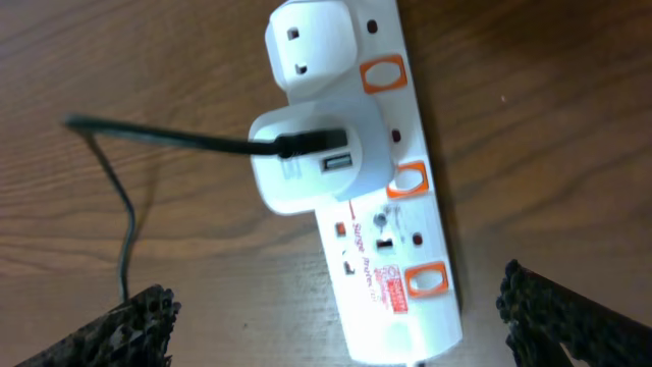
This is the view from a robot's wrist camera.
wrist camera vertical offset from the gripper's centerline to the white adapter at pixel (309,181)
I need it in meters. up: 0.009m
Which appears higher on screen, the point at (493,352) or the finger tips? the finger tips
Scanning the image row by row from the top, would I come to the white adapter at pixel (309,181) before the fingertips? yes
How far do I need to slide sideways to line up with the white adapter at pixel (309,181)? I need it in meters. left: 0.006m
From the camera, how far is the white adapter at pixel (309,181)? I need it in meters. 0.149m
